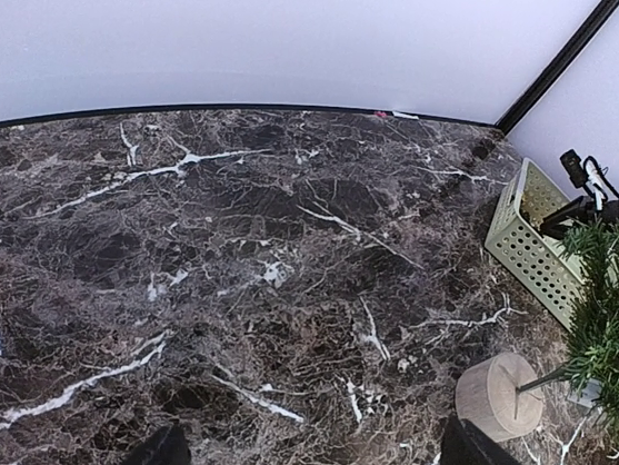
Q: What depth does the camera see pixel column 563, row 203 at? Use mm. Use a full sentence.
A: Pixel column 563, row 203 is at a depth of 591 millimeters.
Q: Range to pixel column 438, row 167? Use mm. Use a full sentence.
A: Pixel column 438, row 167 lies at roughly 597 millimeters from the camera.
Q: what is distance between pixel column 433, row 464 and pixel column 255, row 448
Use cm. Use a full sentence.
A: Measured in 3D, the distance from pixel column 433, row 464 to pixel column 255, row 448 is 17.7 centimeters.
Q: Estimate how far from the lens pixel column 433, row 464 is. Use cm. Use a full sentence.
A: The camera sees pixel column 433, row 464 at a depth of 30.8 centimeters.
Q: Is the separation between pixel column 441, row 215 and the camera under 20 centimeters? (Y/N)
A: N
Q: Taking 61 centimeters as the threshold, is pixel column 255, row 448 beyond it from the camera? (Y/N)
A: N
